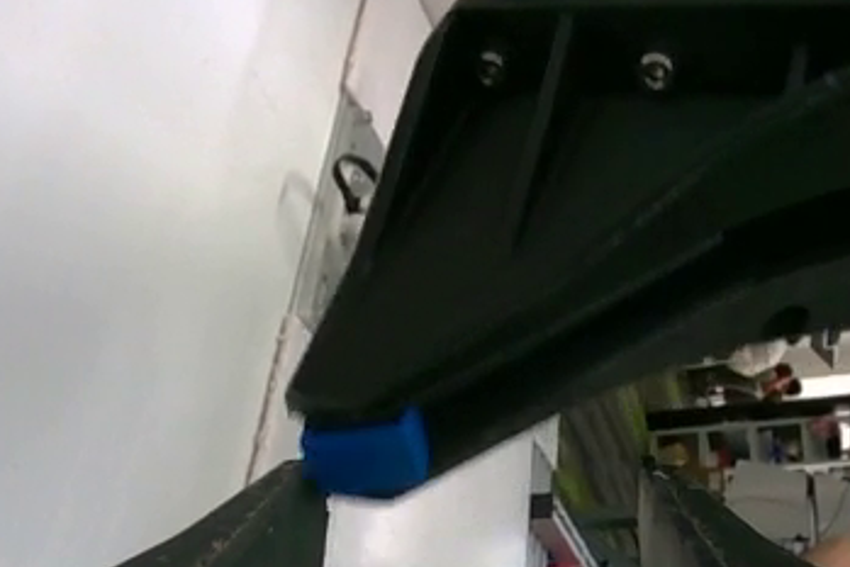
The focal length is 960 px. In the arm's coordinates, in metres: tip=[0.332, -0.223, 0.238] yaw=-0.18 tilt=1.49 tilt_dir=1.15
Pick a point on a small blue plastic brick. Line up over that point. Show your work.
Small blue plastic brick: at (368, 453)
Going straight down, the gripper lands: left of the picture
Gap right in the picture ≈ -0.017 m, ignoring height (the point only appears right of the landing spot because of the viewpoint)
Gap up in the picture ≈ 0.000 m
Picture right, in the arm's axes = (cos(yaw), sin(yaw)) = (cos(-0.18), sin(-0.18)) = (0.984, -0.179)
Picture up, in the arm's axes = (-sin(yaw), cos(yaw)) = (0.179, 0.984)
Move = gap right × picture right + gap up × picture up = -0.017 × (0.984, -0.179) + 0.000 × (0.179, 0.984) = (-0.017, 0.003) m
Goal = tip + move = (0.332, -0.223) + (-0.017, 0.003) = (0.315, -0.220) m
Length of the move = √((-0.017)² + 0.003²) = 0.017 m
Lined up to begin with (within 0.02 m)? 0.017 < 0.02, so yes
